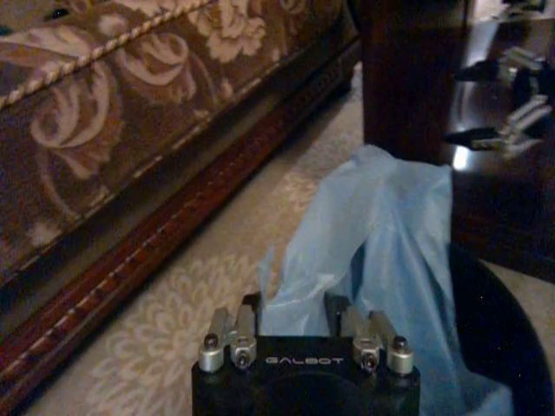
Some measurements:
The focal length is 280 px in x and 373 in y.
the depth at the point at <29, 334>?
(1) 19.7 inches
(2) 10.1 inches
1
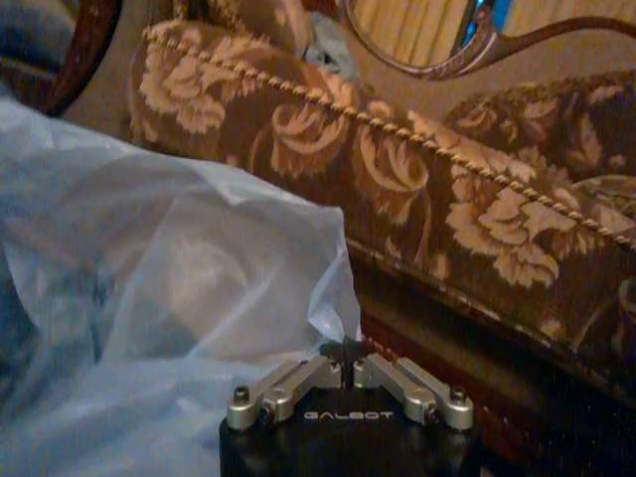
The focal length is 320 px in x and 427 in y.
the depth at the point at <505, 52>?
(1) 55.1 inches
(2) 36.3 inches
1
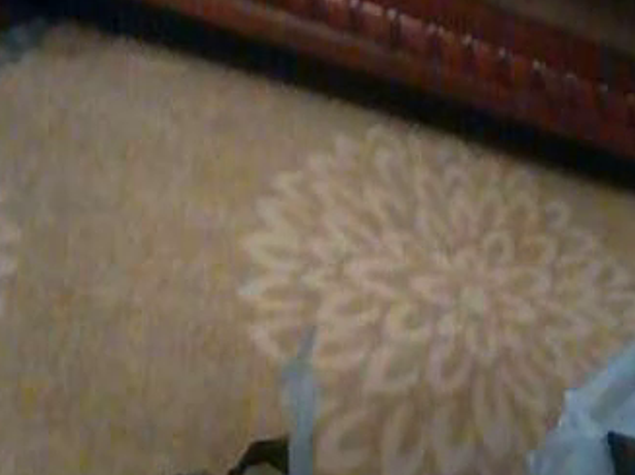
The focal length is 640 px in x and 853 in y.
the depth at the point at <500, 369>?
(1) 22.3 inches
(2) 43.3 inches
1
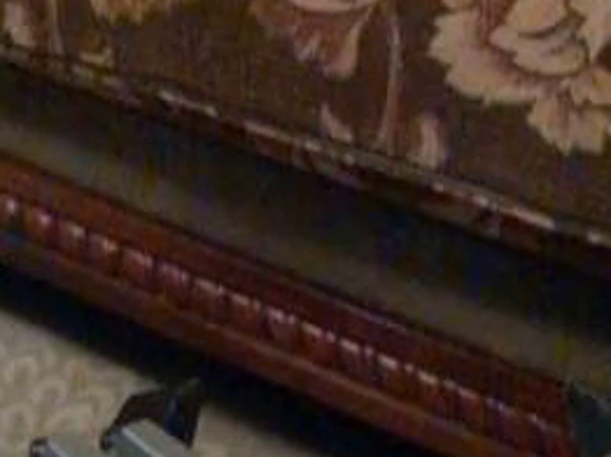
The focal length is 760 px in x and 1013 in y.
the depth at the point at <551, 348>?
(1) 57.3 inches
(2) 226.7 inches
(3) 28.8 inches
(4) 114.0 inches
3
